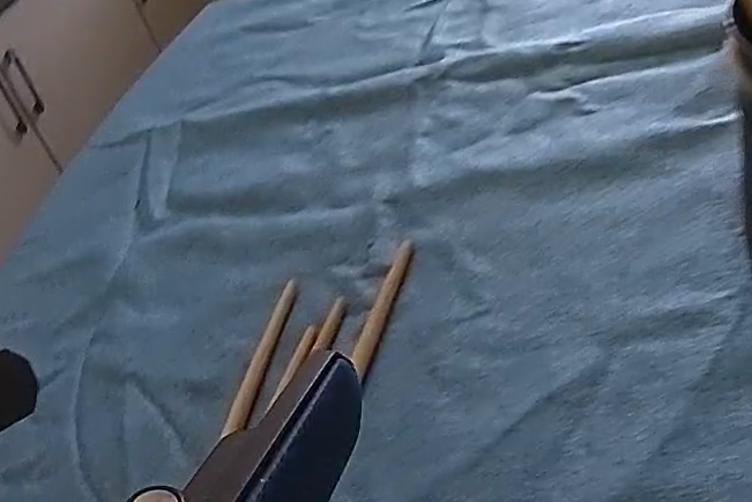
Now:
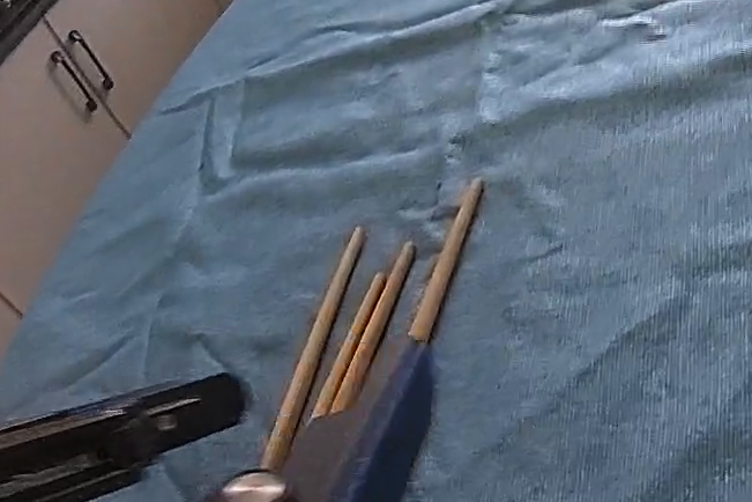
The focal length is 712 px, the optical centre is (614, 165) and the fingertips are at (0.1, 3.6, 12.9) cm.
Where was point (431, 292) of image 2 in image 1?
[361, 347]
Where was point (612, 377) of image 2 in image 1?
[534, 436]
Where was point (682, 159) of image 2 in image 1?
[604, 232]
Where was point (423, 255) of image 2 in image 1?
[354, 310]
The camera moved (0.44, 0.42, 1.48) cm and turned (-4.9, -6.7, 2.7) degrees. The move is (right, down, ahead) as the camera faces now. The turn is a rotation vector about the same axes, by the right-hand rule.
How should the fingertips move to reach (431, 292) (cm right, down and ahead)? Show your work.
Same point in image 1: (361, 347)
Lens distortion: too large to triangulate
Depth ~ 25.8 cm
Right of the camera ~ -6.9 cm
Down from the camera ~ 4.8 cm
From the fingertips = (right, down, depth) - fingertips = (-6.9, 4.8, 25.8) - (0.1, 3.6, 12.9) = (-7.0, 1.2, 12.9) cm
Would the fingertips close on that exact spot? no
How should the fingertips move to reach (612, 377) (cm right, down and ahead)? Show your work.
Same point in image 1: (534, 436)
Lens distortion: too large to triangulate
Depth ~ 21.9 cm
Right of the camera ~ -0.1 cm
Down from the camera ~ 6.7 cm
From the fingertips = (right, down, depth) - fingertips = (-0.1, 6.7, 21.9) - (0.1, 3.6, 12.9) = (-0.2, 3.1, 9.0) cm
Would the fingertips close on that exact spot? no
